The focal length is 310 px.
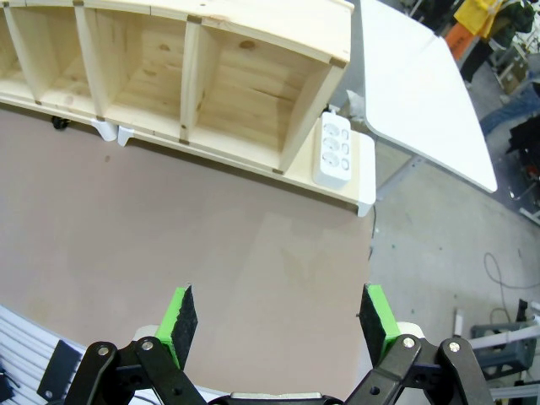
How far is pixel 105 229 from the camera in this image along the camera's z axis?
50.8 cm

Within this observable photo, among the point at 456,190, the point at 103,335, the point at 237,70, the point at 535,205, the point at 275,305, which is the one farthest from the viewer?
the point at 535,205

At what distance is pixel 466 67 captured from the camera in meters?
2.998

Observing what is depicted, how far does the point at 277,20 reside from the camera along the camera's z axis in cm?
34.9

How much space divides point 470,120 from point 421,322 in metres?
1.203

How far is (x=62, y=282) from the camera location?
0.443 metres

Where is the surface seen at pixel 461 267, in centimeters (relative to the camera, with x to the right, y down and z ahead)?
(138.4, 43.0, 189.2)

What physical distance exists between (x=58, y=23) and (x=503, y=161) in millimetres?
3921

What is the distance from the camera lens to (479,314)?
176.8cm

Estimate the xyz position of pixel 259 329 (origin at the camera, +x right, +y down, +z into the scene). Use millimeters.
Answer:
(-20, 212, 508)

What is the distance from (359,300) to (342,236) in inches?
5.49

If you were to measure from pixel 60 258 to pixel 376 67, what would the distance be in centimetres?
113.7

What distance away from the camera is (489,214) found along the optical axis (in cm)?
226.8

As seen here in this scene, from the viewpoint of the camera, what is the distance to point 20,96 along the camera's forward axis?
1.654 ft

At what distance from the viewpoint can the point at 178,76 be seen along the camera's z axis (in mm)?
608

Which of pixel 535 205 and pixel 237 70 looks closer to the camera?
pixel 237 70

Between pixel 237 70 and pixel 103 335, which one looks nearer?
pixel 103 335

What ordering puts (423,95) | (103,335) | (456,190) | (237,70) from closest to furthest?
(103,335), (237,70), (423,95), (456,190)

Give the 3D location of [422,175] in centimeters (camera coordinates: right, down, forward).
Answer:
(117.8, -26.1, 216.6)

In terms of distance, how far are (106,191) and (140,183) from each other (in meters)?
0.071

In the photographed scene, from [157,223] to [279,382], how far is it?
364 mm

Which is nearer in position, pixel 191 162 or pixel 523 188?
pixel 191 162

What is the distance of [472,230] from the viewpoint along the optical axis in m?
2.094
